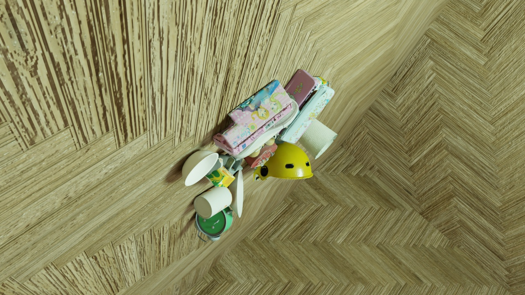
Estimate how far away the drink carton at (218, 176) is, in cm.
113.2
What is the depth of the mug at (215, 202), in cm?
124.9
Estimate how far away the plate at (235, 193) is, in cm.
135.6
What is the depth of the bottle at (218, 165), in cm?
105.8
